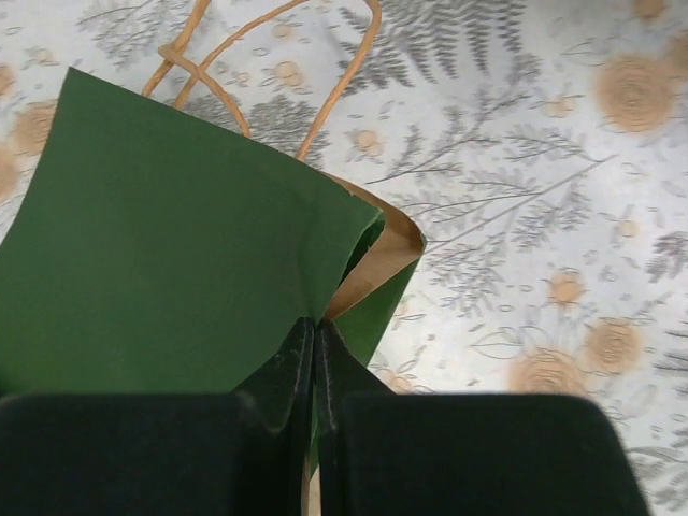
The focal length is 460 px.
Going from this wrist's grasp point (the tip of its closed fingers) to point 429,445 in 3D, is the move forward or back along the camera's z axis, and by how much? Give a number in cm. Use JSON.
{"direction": "back", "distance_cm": 11.7}

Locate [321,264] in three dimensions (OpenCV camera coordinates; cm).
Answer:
(-0.7, 0.2, 14.9)

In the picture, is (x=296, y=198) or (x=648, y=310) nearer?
(x=296, y=198)

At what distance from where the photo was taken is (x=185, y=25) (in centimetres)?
26.0

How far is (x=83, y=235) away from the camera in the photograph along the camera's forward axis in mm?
223

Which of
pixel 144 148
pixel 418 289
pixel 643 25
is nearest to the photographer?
pixel 144 148

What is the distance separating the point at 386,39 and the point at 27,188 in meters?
0.217

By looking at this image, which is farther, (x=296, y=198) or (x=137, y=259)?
(x=137, y=259)

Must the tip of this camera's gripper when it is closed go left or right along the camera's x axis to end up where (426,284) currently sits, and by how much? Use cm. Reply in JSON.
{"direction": "right", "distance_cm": 5.2}

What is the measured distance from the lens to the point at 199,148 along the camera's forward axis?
0.643 feet

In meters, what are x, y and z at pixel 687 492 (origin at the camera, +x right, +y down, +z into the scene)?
(0.175, 0.120, 0.240)

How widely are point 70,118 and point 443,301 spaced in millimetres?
214

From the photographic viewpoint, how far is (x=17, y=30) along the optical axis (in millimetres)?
256

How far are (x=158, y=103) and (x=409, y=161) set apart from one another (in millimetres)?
131

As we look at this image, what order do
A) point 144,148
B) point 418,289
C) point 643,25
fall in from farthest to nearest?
1. point 643,25
2. point 418,289
3. point 144,148

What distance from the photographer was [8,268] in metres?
0.233

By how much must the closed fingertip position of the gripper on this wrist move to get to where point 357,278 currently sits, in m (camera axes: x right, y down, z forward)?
(0.013, -0.014, 0.000)

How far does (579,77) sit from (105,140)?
0.257 metres

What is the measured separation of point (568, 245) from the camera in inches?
9.98

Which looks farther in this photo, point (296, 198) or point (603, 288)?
point (603, 288)

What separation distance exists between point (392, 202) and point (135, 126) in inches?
5.28

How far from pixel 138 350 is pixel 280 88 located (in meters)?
0.158

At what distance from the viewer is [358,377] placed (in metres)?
0.093

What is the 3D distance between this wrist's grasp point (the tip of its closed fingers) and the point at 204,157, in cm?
9.3

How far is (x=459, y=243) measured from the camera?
251mm

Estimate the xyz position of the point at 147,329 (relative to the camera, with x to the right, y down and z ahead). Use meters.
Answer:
(-0.093, 0.034, 0.213)

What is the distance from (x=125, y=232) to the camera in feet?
0.708
